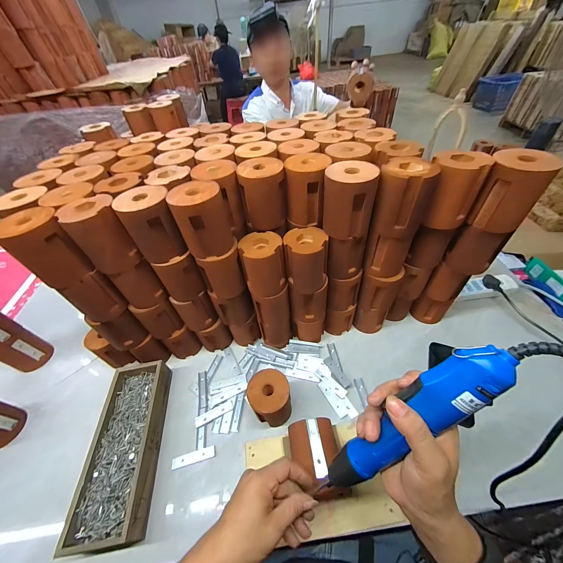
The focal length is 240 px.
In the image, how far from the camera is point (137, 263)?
414 millimetres

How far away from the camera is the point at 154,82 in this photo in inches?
42.25

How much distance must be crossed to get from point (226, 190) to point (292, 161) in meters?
0.122

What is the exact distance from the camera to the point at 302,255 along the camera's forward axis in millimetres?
397

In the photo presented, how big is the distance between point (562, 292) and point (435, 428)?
72.8 centimetres

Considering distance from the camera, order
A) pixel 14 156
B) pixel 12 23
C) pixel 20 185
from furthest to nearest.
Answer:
pixel 14 156
pixel 12 23
pixel 20 185

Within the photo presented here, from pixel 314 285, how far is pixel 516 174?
1.065 feet

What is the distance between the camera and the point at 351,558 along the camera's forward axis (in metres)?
0.424

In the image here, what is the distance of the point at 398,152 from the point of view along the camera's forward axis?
40.5 cm

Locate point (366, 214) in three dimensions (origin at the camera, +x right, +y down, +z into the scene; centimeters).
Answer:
(13.6, -10.8, 39.1)

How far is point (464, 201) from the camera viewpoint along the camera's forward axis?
383 mm

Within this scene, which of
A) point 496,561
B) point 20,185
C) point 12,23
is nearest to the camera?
point 496,561

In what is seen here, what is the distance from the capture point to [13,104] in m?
1.039

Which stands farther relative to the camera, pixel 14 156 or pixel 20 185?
pixel 14 156

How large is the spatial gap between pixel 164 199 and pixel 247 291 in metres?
0.222

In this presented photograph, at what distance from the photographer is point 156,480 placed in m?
0.446

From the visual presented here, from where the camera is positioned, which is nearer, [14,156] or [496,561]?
[496,561]

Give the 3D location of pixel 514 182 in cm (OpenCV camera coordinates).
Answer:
(32.5, -13.7, 33.8)

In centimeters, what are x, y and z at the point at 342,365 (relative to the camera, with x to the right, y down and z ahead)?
(14.2, 19.6, 56.6)

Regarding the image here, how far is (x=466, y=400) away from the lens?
8.21 inches

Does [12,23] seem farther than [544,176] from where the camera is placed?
Yes

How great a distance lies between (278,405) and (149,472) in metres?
0.262

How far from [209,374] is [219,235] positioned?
349 millimetres
